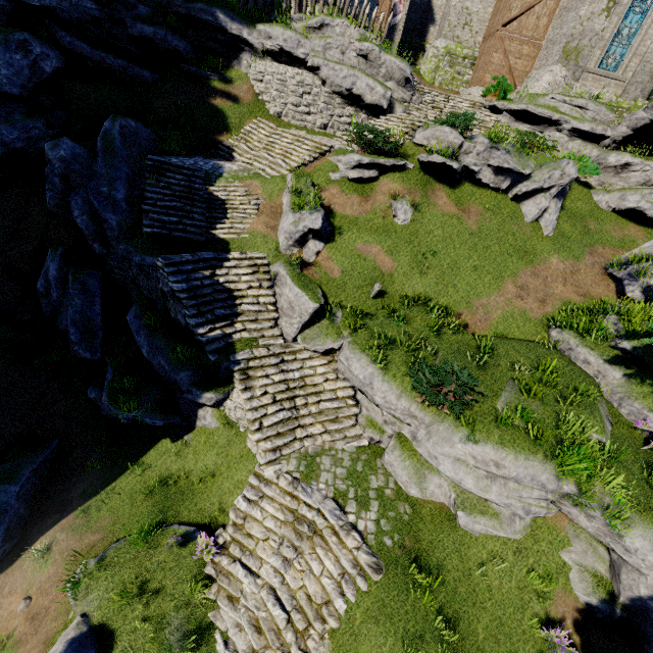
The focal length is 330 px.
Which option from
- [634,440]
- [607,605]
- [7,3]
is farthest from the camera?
[7,3]

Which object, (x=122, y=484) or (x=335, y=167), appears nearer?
(x=122, y=484)

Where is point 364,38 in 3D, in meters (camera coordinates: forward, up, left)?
(17.86, 15.77, -2.09)

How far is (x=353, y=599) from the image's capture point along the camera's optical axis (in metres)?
7.70

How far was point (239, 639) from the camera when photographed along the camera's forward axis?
778cm

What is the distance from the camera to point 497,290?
1415 centimetres

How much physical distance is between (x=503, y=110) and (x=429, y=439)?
2126cm

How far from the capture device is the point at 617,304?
12789mm

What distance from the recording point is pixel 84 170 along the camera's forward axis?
40.3 ft

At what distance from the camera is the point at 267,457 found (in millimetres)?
9836

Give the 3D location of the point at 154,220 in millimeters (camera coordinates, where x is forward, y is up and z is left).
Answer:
(12695, 4106, 6685)

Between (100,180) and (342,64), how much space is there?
45.4ft

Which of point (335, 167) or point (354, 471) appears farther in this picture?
point (335, 167)

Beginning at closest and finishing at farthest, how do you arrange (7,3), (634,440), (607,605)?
(607,605) → (634,440) → (7,3)

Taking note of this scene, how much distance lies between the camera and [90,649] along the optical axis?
23.3 feet

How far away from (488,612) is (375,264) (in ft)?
37.3

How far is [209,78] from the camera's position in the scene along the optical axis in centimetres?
1761

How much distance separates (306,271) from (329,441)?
656 cm

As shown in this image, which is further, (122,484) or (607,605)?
(122,484)

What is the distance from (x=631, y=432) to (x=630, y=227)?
44.4 feet

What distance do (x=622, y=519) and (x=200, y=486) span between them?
10805 millimetres

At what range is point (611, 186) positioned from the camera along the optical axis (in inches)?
707

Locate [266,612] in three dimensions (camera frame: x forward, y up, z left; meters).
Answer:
(7.97, -6.99, 1.46)
